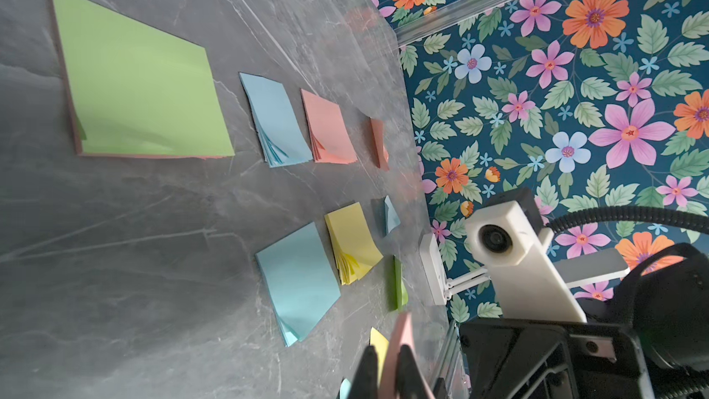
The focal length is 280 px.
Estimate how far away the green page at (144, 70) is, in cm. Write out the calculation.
Physical size: about 8.4 cm
Endpoints: (68, 84), (206, 59)
Size in the image = sqrt((206 - 68)^2 + (84 - 59)^2) = 140 px
Distance = focal length * physical size / size in the image = 280 * 8.4 / 140 = 16.8 cm
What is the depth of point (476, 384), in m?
0.138
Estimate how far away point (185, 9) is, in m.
0.199
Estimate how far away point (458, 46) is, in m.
0.727
